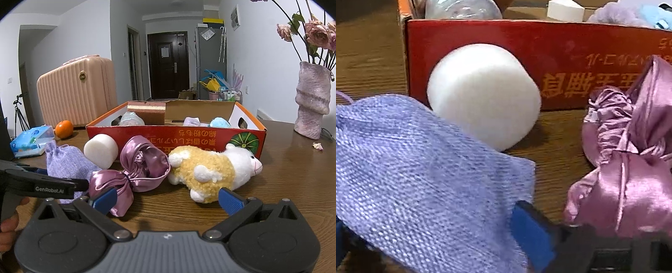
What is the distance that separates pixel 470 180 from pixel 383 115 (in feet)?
0.15

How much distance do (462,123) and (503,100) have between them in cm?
2.6

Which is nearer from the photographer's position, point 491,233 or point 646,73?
point 491,233

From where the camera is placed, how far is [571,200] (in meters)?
0.17

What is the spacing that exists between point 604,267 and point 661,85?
0.11 m

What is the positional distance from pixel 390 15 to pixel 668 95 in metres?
0.31

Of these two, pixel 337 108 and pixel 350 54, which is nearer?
pixel 337 108

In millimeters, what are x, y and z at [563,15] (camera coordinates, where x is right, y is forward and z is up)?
(76, 394, 143)

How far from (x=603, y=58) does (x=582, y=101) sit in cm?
3.7

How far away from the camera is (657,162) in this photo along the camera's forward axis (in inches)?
5.94

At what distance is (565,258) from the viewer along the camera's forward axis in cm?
8.6

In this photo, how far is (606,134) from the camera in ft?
0.64

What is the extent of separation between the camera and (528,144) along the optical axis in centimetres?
22.0

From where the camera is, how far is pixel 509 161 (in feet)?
0.54

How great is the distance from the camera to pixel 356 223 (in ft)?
0.37

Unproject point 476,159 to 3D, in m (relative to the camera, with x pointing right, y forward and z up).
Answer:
(-0.012, 0.152, -0.010)

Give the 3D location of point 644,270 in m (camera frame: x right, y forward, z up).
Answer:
(0.038, 0.080, -0.034)

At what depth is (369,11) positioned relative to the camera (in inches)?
14.19

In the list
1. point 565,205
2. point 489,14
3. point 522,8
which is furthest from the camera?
point 522,8

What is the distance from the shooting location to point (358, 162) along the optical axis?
12.4 cm

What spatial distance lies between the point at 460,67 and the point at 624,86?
14.0cm

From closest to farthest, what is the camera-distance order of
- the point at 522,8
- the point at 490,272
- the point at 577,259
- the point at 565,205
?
the point at 577,259
the point at 490,272
the point at 565,205
the point at 522,8

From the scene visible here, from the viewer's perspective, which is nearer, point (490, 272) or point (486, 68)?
point (490, 272)
